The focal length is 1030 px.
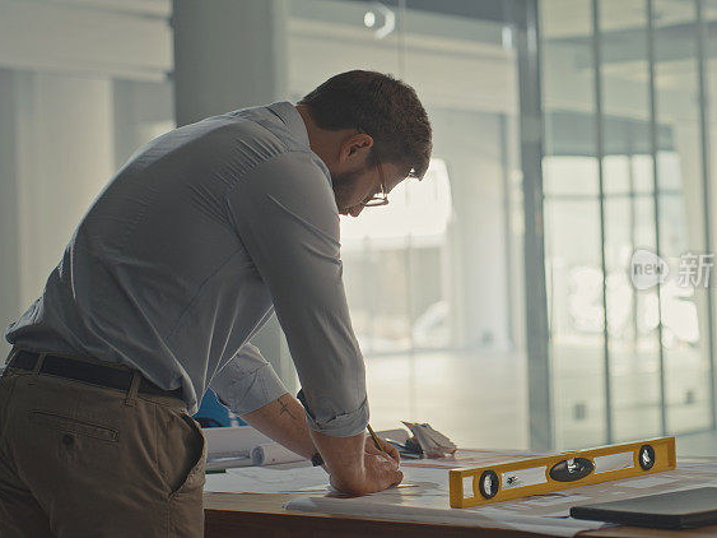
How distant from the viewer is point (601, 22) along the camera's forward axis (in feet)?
21.2

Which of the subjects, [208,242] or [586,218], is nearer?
[208,242]

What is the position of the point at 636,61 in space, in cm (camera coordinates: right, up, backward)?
(176, 131, -648)

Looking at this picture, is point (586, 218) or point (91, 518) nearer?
point (91, 518)

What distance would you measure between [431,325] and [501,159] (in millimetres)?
1414

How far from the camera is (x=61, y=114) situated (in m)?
7.87

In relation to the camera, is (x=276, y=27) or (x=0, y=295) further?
(x=0, y=295)

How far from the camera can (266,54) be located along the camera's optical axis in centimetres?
457

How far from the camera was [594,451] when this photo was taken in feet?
5.39

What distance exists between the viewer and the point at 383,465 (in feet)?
5.58

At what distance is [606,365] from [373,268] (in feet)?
6.96

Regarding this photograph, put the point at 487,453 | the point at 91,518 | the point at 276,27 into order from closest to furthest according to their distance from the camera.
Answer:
the point at 91,518 → the point at 487,453 → the point at 276,27

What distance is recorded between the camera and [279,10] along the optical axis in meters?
4.64

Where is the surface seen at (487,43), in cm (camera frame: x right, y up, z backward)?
(97, 170, -777)

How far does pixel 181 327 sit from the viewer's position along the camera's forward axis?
1.43 metres

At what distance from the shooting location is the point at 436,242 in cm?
797

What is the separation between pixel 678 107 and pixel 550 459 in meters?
5.33

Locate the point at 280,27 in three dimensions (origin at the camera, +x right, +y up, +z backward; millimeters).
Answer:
(-347, 1082, -4641)

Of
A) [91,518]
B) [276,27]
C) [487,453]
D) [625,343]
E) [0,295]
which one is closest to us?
[91,518]

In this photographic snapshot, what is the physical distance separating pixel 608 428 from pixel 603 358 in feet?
1.48

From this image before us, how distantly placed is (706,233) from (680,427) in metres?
1.23

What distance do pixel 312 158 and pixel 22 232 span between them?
6.69 metres

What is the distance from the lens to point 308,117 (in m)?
1.57
